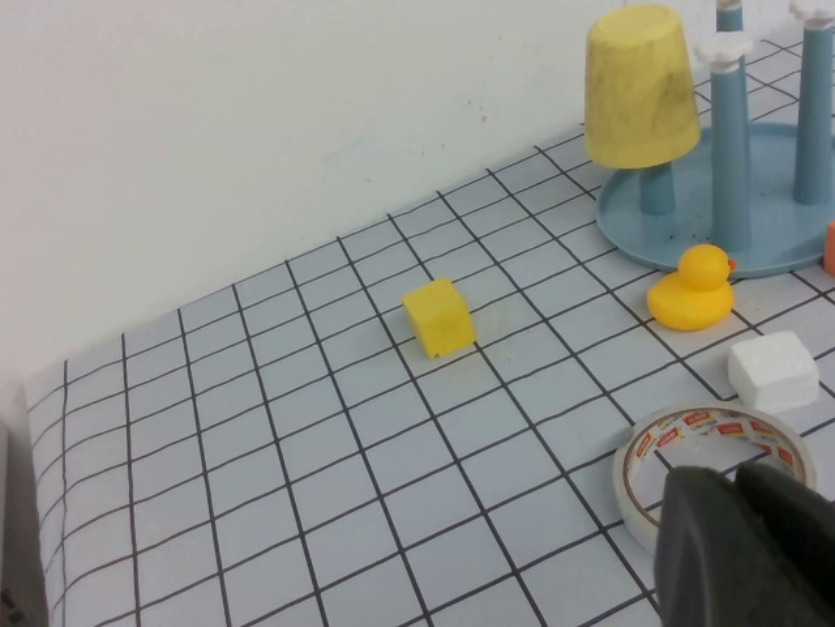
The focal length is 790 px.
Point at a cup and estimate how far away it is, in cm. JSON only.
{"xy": [638, 85], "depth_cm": 50.9}
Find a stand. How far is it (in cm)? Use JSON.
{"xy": [731, 222], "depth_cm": 52.0}
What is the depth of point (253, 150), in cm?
63.2
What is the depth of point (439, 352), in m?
0.527
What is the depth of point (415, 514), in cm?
43.6
